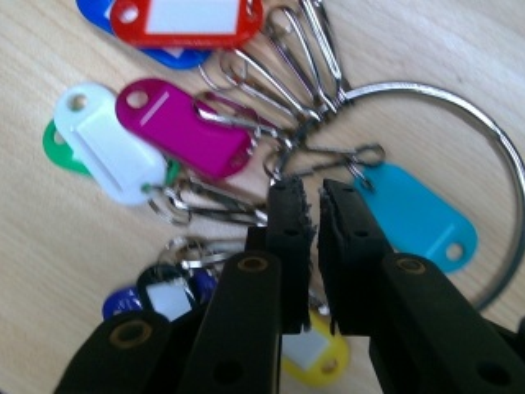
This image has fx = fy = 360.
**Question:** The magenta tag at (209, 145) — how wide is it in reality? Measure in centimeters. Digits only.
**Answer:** 1.6

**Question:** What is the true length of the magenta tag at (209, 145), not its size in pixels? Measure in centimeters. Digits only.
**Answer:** 4.9

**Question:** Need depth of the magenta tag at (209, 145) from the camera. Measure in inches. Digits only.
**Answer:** 4.5

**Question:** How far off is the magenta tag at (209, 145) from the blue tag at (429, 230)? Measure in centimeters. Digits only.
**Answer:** 7.8

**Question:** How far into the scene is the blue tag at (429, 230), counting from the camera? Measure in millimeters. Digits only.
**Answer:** 119

